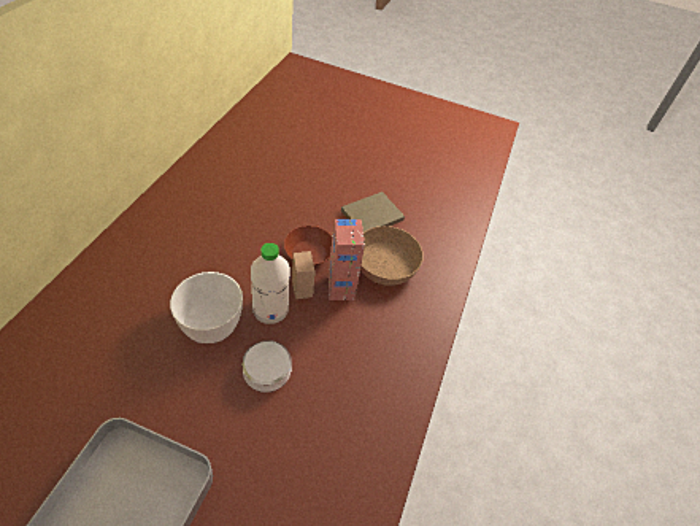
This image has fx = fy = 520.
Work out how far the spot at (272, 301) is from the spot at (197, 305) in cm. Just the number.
16.7
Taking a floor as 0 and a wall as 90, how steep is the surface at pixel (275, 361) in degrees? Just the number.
0
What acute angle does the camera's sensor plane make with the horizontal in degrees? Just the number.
39
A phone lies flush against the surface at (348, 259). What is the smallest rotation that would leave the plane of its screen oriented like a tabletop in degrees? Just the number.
90
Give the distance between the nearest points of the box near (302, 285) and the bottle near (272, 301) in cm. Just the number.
1.9
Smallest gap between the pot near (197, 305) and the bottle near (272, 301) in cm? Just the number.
1.8
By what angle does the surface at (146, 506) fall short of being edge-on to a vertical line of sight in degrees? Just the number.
90
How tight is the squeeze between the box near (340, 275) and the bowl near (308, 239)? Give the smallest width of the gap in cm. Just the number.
1.1
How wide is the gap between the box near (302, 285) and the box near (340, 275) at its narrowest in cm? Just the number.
3.4
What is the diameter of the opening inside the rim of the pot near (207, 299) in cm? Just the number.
12.1
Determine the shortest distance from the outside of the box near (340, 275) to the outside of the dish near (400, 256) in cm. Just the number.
1.0
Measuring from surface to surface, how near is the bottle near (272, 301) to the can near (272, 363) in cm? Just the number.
5.5
